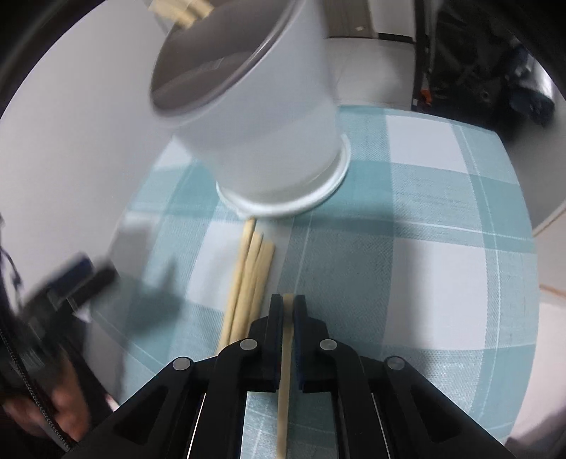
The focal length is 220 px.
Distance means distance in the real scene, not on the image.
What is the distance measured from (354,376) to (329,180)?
0.406ft

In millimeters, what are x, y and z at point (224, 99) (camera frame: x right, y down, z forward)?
(-27, -61, 73)

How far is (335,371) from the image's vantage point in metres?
0.066

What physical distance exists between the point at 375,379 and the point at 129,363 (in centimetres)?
22.4

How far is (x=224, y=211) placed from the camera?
0.191m

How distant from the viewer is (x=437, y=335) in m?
0.105

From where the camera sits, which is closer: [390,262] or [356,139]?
[390,262]

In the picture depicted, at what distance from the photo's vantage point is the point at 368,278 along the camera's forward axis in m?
0.135

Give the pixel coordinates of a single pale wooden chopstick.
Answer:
(286, 371)

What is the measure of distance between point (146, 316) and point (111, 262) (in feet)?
0.369

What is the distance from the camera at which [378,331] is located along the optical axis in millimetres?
119

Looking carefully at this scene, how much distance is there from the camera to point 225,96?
7.2cm

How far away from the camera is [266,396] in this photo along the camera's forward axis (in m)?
0.117

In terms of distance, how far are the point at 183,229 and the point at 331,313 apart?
15.8 centimetres

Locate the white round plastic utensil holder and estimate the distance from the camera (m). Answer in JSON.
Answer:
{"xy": [269, 117], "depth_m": 0.085}

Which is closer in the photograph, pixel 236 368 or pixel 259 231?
pixel 236 368

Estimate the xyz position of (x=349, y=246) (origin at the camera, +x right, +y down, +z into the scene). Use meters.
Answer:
(0.042, 0.001, 0.147)

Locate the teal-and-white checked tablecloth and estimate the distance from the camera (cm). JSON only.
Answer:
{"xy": [425, 219], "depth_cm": 13.8}

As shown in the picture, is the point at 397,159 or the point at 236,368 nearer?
the point at 236,368

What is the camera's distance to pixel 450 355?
0.097 meters
